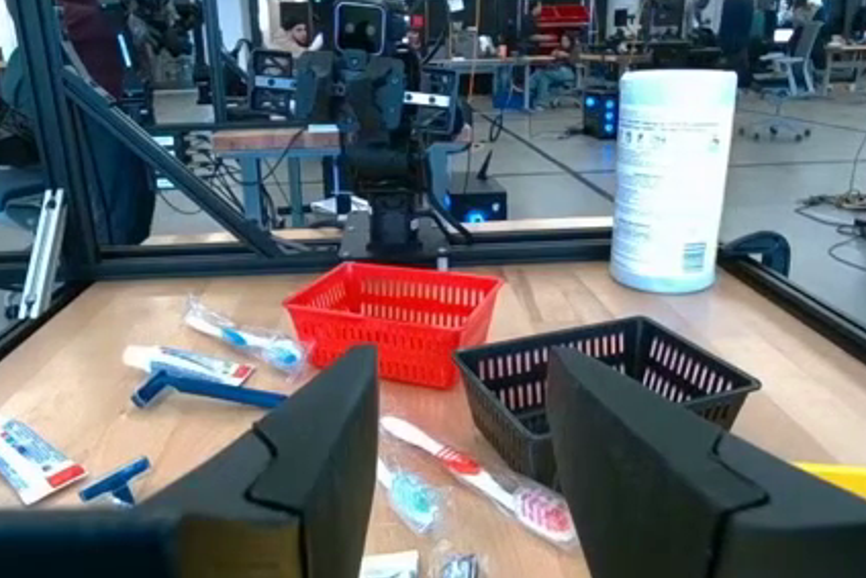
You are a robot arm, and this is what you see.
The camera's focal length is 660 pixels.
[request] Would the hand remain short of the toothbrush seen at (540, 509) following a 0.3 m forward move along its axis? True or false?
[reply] false
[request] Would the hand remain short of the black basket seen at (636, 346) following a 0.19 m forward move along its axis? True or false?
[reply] true
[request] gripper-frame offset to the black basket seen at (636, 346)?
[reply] right: 15.3 cm, down: 16.7 cm, forward: 32.9 cm
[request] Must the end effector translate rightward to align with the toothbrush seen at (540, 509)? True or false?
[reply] true
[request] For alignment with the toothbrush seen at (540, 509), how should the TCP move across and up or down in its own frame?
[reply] right: 6.1 cm, down: 19.6 cm
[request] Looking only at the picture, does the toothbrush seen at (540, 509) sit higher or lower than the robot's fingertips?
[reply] lower
